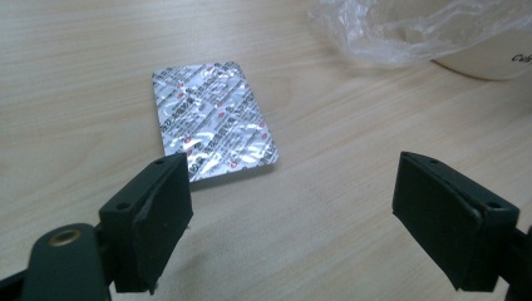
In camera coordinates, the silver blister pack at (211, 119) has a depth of 15.6 centimeters.
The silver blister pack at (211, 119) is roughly 5.7 centimeters across.
